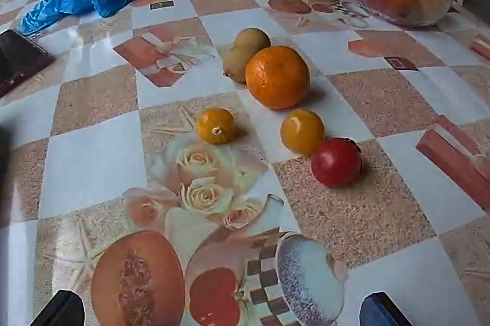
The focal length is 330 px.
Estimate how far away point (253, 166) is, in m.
0.168
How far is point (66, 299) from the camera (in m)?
0.098
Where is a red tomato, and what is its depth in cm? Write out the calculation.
Location: (335, 163)
Edges: (332, 138), (339, 186)
Apparent size = sqrt((339 - 332)^2 + (186 - 138)^2) = 49 px
Physical size: about 2.2 cm
Depth = focal length * physical size / apparent size = 330 * 2.2 / 49 = 14.8 cm
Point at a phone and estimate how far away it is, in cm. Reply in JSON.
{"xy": [5, 62], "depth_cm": 26.5}
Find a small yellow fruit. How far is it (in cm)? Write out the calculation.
Location: (215, 125)
Edges: (195, 125), (234, 125)
Apparent size = 234 - 195 = 39 px
Physical size: about 2.0 cm
Depth = focal length * physical size / apparent size = 330 * 2.0 / 39 = 16.9 cm
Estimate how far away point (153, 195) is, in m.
0.161
